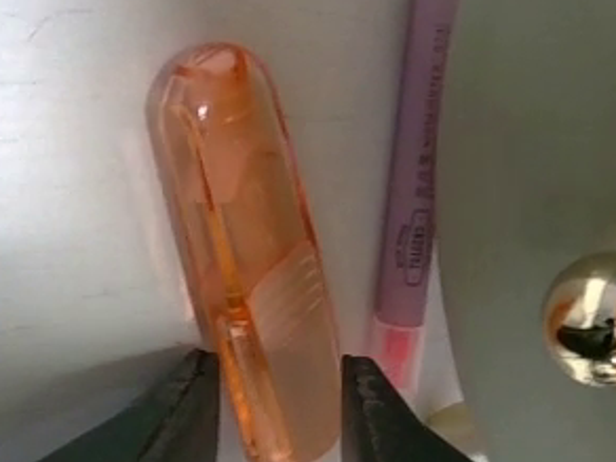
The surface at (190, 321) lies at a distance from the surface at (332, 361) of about 1.4 inches.
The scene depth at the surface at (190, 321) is 5.7 inches.
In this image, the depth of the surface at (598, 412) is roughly 5.9 inches.
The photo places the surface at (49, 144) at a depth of 4.6 inches.
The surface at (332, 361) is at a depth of 6.6 inches.
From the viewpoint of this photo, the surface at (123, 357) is 5.3 inches away.
